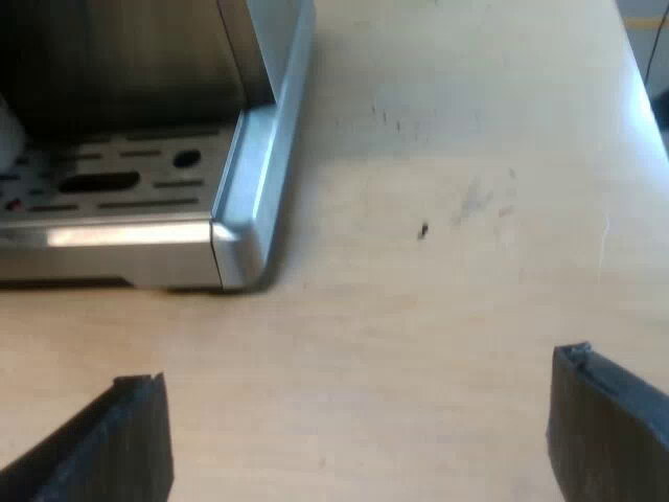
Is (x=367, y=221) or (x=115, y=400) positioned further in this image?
(x=367, y=221)

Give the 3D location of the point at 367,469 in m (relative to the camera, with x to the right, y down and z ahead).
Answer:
(0.012, 0.106, 0.328)

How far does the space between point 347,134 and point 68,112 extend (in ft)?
0.677

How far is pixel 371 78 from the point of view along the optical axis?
1.781 ft

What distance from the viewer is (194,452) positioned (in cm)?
34.9

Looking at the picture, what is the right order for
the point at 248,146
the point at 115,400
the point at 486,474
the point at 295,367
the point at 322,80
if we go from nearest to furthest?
the point at 115,400 < the point at 486,474 < the point at 295,367 < the point at 248,146 < the point at 322,80

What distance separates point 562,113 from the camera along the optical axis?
18.81 inches

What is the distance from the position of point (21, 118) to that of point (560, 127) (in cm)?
39.1

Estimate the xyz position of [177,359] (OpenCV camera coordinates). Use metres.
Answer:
(-0.101, 0.059, 0.389)

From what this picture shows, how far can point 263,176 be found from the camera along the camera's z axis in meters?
0.409

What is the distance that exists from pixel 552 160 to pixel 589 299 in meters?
0.120

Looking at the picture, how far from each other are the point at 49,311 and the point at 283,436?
194mm

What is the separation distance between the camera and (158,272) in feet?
1.317

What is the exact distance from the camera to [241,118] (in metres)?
0.443

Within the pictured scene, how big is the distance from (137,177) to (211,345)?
0.125m

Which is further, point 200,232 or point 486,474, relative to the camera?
point 200,232

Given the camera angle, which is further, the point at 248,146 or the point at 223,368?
the point at 248,146

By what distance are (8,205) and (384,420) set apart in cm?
27.9

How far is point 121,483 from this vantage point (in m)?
0.090

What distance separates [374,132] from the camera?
49.8 centimetres

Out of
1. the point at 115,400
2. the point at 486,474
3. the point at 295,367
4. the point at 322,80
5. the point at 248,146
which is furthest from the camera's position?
the point at 322,80

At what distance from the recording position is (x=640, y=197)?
0.415 metres

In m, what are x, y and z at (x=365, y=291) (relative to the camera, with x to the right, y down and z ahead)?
(0.014, 0.018, 0.401)
